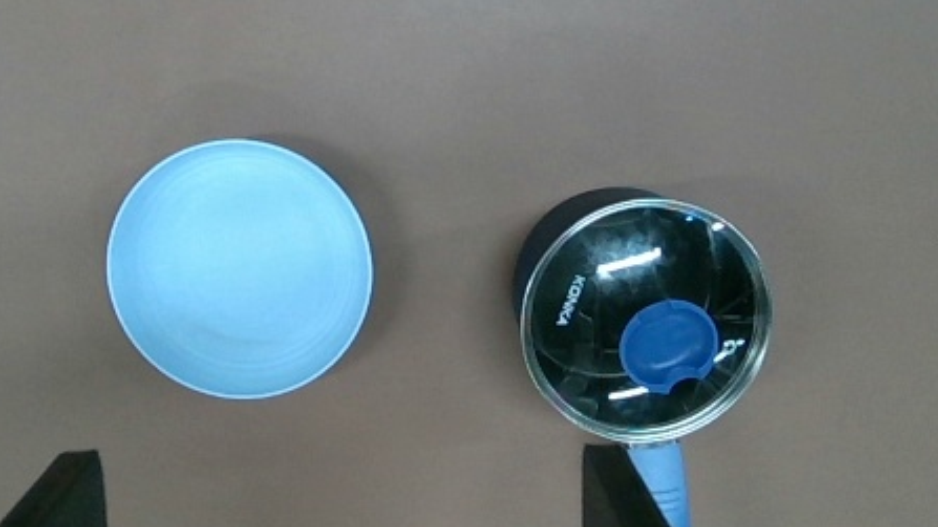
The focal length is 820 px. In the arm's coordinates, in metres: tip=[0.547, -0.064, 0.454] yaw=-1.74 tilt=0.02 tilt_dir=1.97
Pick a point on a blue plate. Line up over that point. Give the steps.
Blue plate: pixel (242, 269)
Where the gripper would land: (387, 171)
Error right in the image ≈ -0.104 m
Error up in the image ≈ -0.066 m
Image right, in the arm's axes = (cos(yaw), sin(yaw)) = (cos(-1.74), sin(-1.74)) = (-0.168, -0.986)
Image up, in the arm's axes = (-sin(yaw), cos(yaw)) = (0.986, -0.168)
Move = error right * image right + error up * image up = -0.104 * (-0.168, -0.986) + (-0.066) * (0.986, -0.168) = (-0.048, 0.114) m
Target = tip + move = (0.547, -0.064) + (-0.048, 0.114) = (0.499, 0.050) m
Distance to move = sqrt((-0.048)^2 + 0.114^2) = 0.124 m
Lined up already (within 0.02 m)? 0.124 >= 0.02, so no
